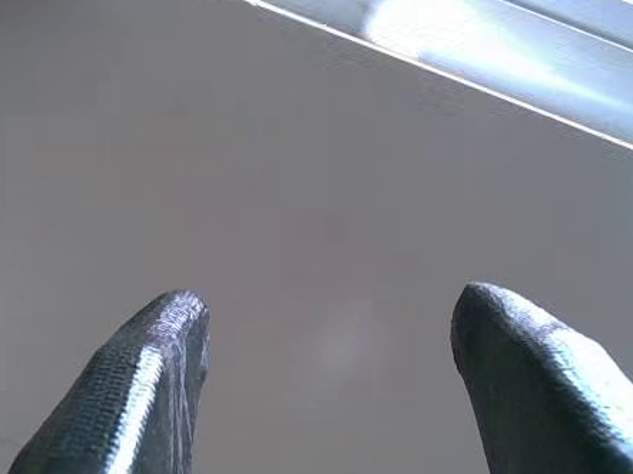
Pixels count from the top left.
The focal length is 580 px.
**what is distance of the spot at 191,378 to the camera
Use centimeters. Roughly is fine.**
Roughly 8 cm

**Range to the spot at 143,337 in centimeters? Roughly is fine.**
Roughly 8 cm

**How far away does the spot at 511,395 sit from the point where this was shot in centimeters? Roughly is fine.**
Roughly 8 cm

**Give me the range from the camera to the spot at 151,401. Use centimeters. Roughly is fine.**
Roughly 6 cm

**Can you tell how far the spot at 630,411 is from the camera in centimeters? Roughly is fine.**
Roughly 6 cm

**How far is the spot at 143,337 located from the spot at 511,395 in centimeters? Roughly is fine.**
Roughly 5 cm

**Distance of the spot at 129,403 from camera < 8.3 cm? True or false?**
True

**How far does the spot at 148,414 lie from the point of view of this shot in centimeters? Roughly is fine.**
Roughly 6 cm

